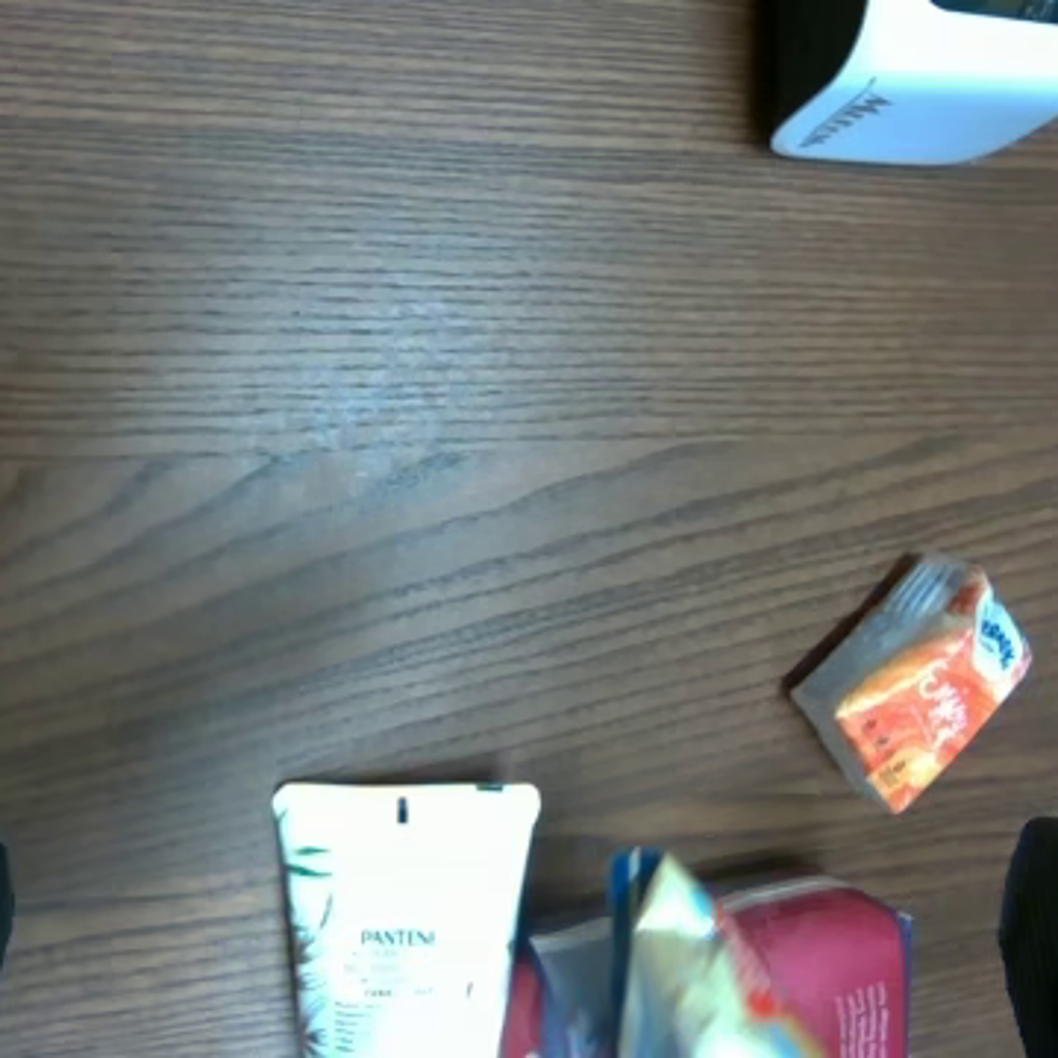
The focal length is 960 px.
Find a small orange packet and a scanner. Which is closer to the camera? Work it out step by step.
Small orange packet: at (915, 683), depth ≈ 30.3 cm
Scanner: at (944, 69), depth ≈ 26.0 cm
Compare the depths: 26.0 < 30.3
Closer to the camera: scanner
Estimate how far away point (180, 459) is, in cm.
26.3
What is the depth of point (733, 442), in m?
0.315
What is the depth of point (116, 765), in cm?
26.5
